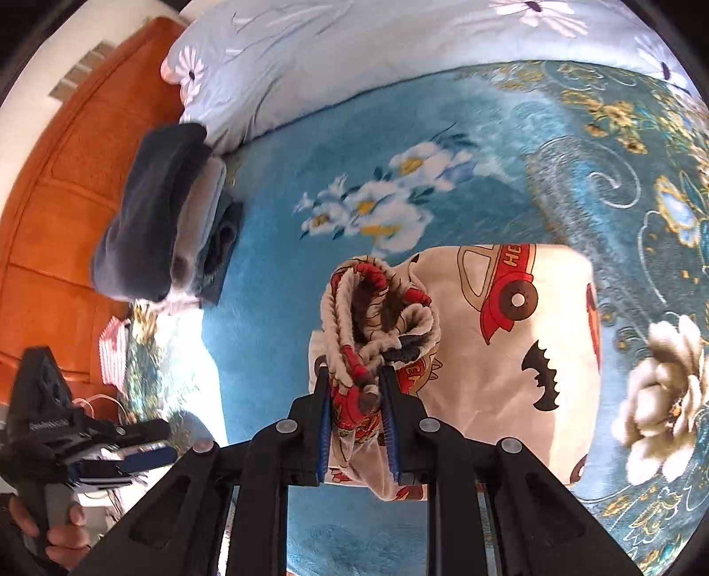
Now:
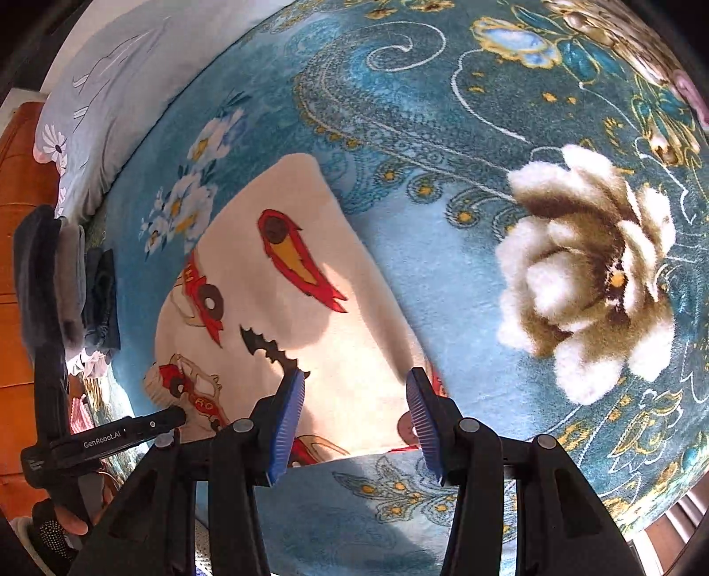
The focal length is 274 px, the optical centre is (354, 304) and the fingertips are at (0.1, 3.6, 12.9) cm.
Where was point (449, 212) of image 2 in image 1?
[615, 338]
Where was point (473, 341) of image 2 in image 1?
[598, 426]
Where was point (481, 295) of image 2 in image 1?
[613, 399]
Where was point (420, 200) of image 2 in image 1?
[603, 322]
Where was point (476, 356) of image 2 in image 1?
[596, 436]
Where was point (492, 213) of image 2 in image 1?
[635, 348]
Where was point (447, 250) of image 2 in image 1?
[607, 363]
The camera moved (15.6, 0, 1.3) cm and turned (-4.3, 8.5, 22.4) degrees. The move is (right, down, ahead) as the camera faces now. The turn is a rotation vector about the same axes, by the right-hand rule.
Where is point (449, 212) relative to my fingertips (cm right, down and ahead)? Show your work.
Match in image 1: (615, 338)
Lens distortion: too large to triangulate
Depth ≈ 11.9 cm
Right of the camera ≈ 4.5 cm
Down from the camera ≈ -4.4 cm
From the fingertips = (right, down, depth) − fingertips = (4.5, -4.4, 11.9) − (0.1, 3.6, 12.9) = (4.4, -8.0, -1.0) cm
Between the fingers? no
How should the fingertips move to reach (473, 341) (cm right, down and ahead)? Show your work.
Match in image 1: (598, 426)
Lens distortion: too large to triangulate
Depth ≈ 11.2 cm
Right of the camera ≈ 5.3 cm
Down from the camera ≈ 1.6 cm
From the fingertips = (right, down, depth) − fingertips = (5.3, 1.6, 11.2) − (0.1, 3.6, 12.9) = (5.2, -2.0, -1.7) cm
Between the fingers? no
